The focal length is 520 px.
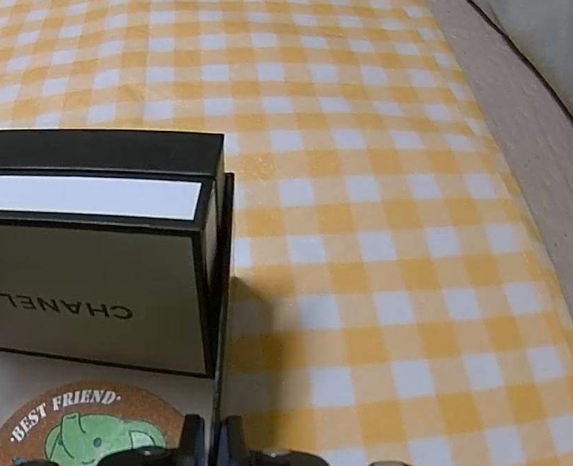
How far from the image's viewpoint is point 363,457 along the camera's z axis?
20.0 cm

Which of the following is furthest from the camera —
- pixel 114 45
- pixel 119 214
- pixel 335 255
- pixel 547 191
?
pixel 114 45

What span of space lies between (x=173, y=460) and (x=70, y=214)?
0.090 m

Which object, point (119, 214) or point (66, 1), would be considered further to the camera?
point (66, 1)

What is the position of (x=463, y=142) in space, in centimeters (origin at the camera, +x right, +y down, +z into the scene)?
(12.0, -6.2, 33.5)

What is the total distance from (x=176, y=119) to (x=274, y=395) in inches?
7.42

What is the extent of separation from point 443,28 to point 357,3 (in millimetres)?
80

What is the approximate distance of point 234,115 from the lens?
32.8 cm

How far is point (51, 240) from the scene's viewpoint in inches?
6.11

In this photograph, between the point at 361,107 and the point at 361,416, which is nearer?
the point at 361,416

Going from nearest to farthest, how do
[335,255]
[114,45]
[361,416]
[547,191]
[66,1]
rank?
[361,416] → [335,255] → [547,191] → [114,45] → [66,1]

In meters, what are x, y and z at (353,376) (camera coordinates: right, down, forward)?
(0.031, 0.063, 0.225)

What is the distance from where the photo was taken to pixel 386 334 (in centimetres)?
24.1

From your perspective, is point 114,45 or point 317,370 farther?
point 114,45

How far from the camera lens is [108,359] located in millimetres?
208

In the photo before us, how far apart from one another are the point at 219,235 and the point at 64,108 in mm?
206

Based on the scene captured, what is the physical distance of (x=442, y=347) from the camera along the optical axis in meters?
0.239

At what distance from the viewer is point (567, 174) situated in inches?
13.50

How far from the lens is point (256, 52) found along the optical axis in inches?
14.69

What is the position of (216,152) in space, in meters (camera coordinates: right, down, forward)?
(-0.023, -0.027, 0.173)

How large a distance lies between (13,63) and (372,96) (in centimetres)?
27.3

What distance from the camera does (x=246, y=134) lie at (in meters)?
0.317

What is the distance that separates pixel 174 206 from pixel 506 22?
40.2 cm
